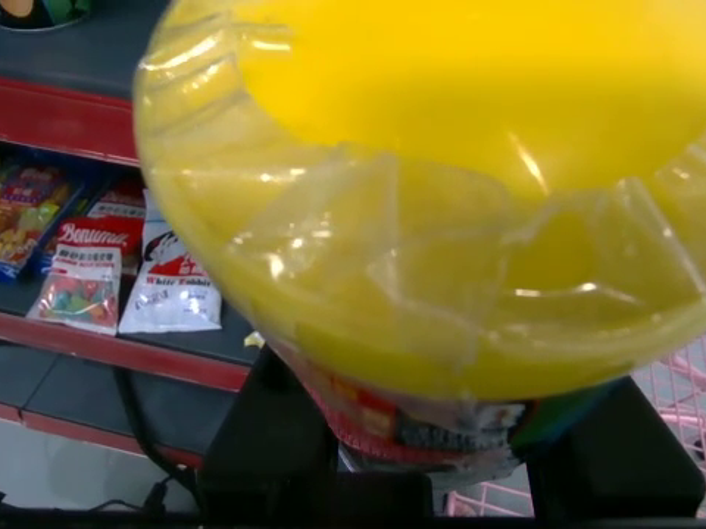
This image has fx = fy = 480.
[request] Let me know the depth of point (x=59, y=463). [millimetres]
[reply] 1041 mm from the camera.
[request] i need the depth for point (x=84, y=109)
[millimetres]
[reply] About 306 mm from the camera.
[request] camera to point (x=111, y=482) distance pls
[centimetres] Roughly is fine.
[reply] It's 102 cm away.
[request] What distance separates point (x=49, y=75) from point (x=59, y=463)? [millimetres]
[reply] roughly 999 mm
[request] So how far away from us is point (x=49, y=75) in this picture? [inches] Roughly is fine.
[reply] It's 12 in away.
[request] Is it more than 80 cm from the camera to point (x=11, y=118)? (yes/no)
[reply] No.
